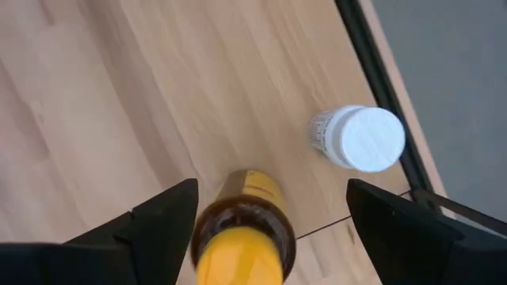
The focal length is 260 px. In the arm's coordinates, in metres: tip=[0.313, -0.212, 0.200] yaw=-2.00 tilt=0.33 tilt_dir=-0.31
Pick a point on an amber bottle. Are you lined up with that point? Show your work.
Amber bottle: at (243, 237)
Where the gripper would land: (267, 158)
Offset right in the image ≈ -0.014 m
Offset up in the image ≈ -0.026 m
Image right, in the arm's axes = (cos(yaw), sin(yaw)) = (cos(-2.00), sin(-2.00)) = (-0.416, -0.909)
Image up, in the arm's axes = (-sin(yaw), cos(yaw)) = (0.909, -0.416)
Move = offset right × image right + offset up × image up = -0.014 × (-0.416, -0.909) + (-0.026) × (0.909, -0.416) = (-0.018, 0.024) m
Target = tip + move = (0.313, -0.212) + (-0.018, 0.024) = (0.295, -0.188) m
Distance to move = √((-0.018)² + 0.024²) = 0.030 m
Lined up (within 0.02 m)? 0.030 ≥ 0.02, so no
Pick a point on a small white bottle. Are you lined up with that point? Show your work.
Small white bottle: at (360, 138)
Where the gripper would land: (267, 158)
Offset right in the image ≈ 0.059 m
Offset up in the image ≈ 0.020 m
Image right, in the arm's axes = (cos(yaw), sin(yaw)) = (cos(-2.00), sin(-2.00)) = (-0.416, -0.909)
Image up, in the arm's axes = (-sin(yaw), cos(yaw)) = (0.909, -0.416)
Move = offset right × image right + offset up × image up = 0.059 × (-0.416, -0.909) + 0.020 × (0.909, -0.416) = (-0.006, -0.062) m
Target = tip + move = (0.313, -0.212) + (-0.006, -0.062) = (0.307, -0.274) m
Distance to move = √((-0.006)² + (-0.062)²) = 0.062 m
Lined up (within 0.02 m)? 0.062 ≥ 0.02, so no
